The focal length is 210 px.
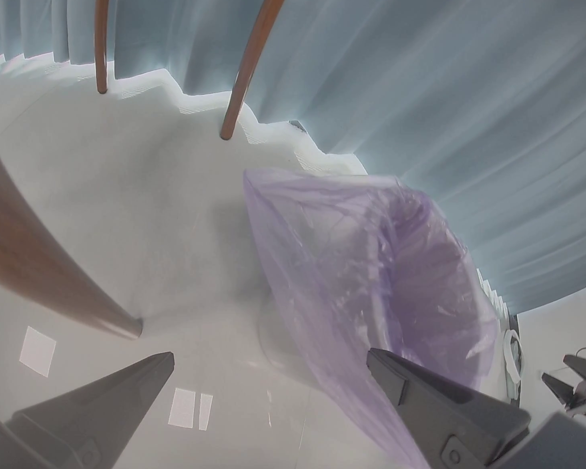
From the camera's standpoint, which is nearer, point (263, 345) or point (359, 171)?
point (263, 345)

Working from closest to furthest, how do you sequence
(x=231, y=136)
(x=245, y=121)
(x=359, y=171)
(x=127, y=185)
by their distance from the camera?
(x=127, y=185), (x=231, y=136), (x=245, y=121), (x=359, y=171)

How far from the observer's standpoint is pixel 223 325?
0.908 ft

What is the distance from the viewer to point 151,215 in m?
0.291

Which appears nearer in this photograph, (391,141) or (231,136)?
(231,136)

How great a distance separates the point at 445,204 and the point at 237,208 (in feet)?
2.492

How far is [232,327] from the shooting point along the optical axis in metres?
0.282

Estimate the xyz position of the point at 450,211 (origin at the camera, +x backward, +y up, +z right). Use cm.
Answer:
(-70.8, 9.7, 61.1)

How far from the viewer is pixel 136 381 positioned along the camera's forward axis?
0.051m

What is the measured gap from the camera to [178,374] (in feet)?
0.703

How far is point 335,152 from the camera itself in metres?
0.575

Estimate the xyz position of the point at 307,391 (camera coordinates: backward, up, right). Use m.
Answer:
(-0.292, -0.259, 0.031)

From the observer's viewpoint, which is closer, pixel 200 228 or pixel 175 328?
pixel 175 328

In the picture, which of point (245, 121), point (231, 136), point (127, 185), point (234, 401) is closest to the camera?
point (234, 401)

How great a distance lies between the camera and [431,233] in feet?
0.750

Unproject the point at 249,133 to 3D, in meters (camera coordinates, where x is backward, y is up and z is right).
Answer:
(-0.512, 0.267, -0.107)

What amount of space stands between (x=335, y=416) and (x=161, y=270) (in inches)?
15.35

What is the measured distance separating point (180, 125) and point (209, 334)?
1.475 ft

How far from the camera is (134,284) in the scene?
0.772 feet

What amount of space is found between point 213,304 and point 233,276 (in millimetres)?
55

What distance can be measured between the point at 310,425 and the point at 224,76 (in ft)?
2.495

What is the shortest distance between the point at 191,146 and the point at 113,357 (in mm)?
413

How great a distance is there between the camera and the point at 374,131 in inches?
22.11
